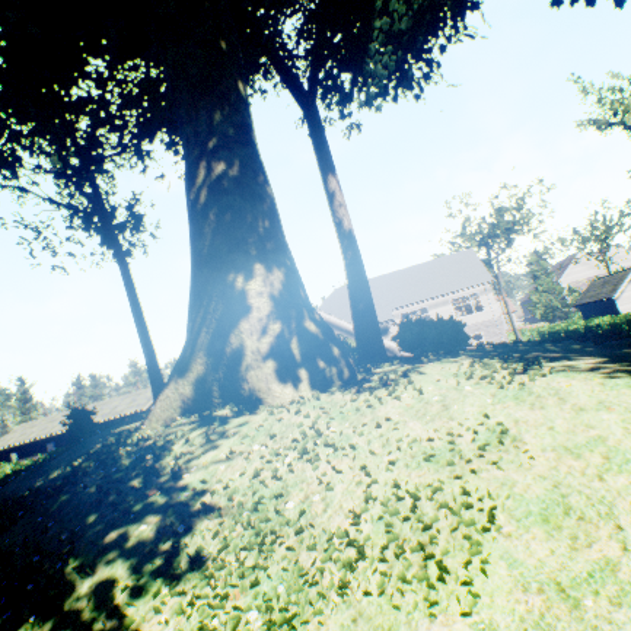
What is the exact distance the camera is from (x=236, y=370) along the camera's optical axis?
9.10m

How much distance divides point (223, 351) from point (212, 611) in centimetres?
539

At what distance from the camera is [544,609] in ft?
11.5

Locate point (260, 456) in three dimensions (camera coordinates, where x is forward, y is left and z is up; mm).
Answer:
(6805, 810, -2000)

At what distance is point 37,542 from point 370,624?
19.1 feet

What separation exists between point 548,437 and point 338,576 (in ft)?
10.0

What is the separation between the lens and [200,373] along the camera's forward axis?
969 cm

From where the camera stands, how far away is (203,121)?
379 inches

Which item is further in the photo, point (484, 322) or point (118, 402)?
point (118, 402)

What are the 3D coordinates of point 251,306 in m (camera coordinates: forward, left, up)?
(9.12, 1.28, 0.20)

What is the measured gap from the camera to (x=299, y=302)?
9870 mm

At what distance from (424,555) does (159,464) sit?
16.1 ft

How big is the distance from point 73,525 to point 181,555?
113 inches

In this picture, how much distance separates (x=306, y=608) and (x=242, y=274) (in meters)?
6.27

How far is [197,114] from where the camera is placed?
31.7ft

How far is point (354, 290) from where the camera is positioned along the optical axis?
14317mm

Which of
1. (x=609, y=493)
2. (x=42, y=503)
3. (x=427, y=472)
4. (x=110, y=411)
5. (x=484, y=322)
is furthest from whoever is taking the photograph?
(x=110, y=411)

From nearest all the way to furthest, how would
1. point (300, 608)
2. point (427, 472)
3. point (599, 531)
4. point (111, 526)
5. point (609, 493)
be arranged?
point (300, 608) → point (599, 531) → point (609, 493) → point (427, 472) → point (111, 526)

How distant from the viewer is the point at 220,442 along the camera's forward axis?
25.4 ft

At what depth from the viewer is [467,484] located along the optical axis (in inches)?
201

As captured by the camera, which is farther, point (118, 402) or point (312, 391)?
point (118, 402)

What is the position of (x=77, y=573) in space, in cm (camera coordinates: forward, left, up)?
(565, 283, -304)
